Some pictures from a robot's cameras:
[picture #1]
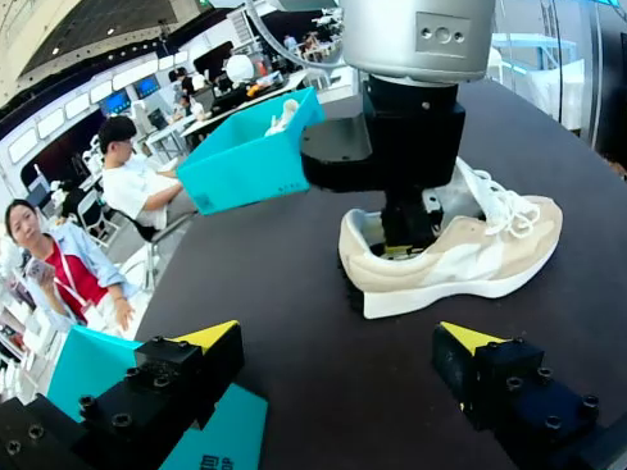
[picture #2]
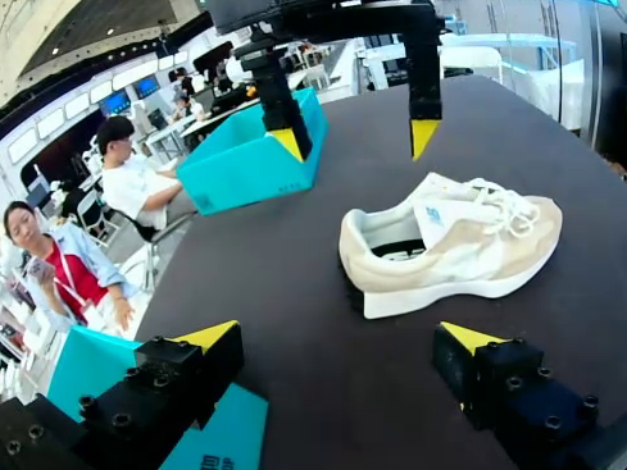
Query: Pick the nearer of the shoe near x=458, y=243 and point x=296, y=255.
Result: That's the shoe near x=458, y=243.
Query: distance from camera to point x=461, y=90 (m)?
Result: Maybe 0.721 meters.
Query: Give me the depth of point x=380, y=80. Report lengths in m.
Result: Roughly 1.787 meters from the viewpoint.
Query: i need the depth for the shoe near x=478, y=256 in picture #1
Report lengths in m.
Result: Close to 0.234 meters.
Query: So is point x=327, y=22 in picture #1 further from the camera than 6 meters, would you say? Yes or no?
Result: no
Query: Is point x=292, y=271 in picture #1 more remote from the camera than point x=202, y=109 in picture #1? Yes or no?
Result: no
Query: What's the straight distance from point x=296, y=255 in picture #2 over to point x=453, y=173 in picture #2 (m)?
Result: Around 0.313 meters.
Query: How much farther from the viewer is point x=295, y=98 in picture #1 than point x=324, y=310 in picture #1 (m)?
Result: Around 0.420 meters, I think.
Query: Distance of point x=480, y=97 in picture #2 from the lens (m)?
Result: Point x=480, y=97 in picture #2 sits about 0.637 meters away.
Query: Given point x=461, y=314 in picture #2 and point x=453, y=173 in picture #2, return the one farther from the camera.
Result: Point x=453, y=173 in picture #2 is further away.
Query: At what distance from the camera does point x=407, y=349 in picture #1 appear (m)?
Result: Roughly 0.259 meters from the viewpoint.
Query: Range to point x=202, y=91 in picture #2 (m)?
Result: Roughly 2.397 meters from the viewpoint.
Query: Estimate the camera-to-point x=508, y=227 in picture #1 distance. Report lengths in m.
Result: Depth: 0.221 meters.
